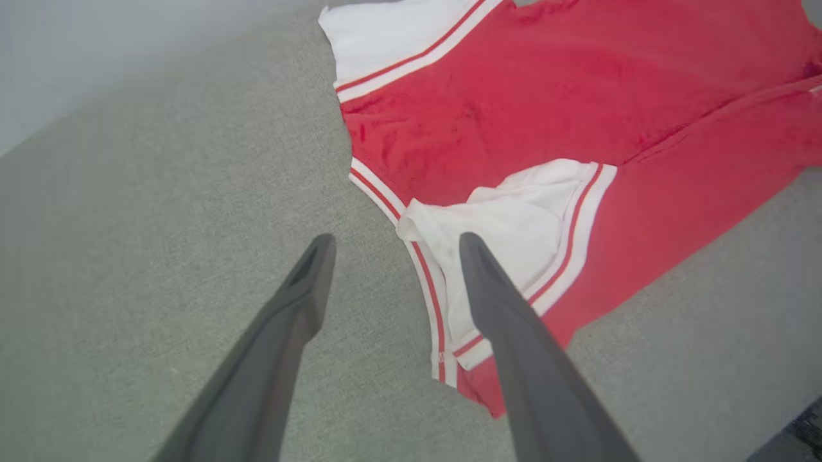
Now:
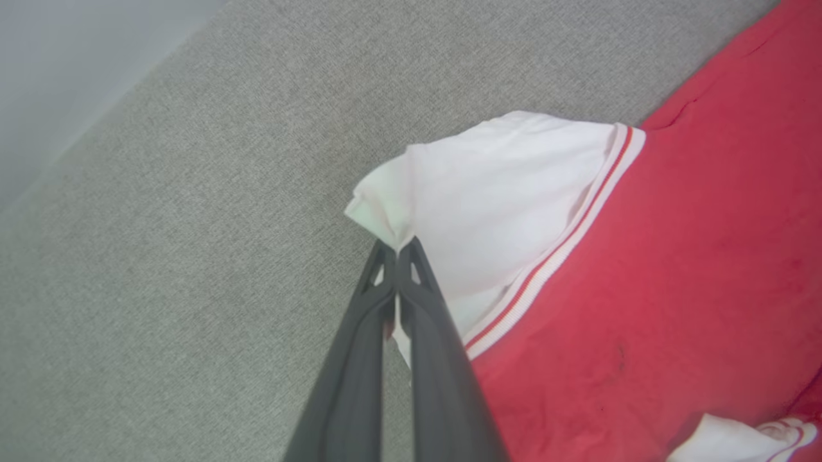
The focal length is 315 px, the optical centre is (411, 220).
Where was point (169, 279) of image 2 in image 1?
[262, 113]
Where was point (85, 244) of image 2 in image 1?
[213, 92]
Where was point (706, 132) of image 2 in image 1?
[634, 72]
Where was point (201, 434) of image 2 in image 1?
[253, 208]
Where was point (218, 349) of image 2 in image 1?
[282, 155]
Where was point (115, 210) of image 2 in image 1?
[239, 76]
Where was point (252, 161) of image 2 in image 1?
[332, 58]
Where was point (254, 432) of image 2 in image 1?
[291, 210]
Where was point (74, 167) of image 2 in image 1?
[219, 54]
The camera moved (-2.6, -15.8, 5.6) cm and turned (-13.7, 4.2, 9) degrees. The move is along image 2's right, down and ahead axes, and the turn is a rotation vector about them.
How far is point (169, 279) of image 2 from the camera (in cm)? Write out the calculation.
In image 1: (262, 113)
Lens distortion: small
Without the rotation = (262, 113) rotated by (13.7, -4.2, -9) degrees = (189, 45)
Shift in y = 45 - 279 = -234 px
Pixels from centre = 45 - 220 = -175 px
Depth = (focal length × move down - pixels from centre × move ahead) / shift = (315 × (-15.8) - (-175) × 5.6) / (-234) = (-4977 - (-980)) / (-234) = -3997 / (-234) = 17.1 cm
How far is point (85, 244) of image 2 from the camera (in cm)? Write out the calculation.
In image 1: (213, 92)
Lens distortion: too large to triangulate
Depth by eye ≈ 17.3 cm
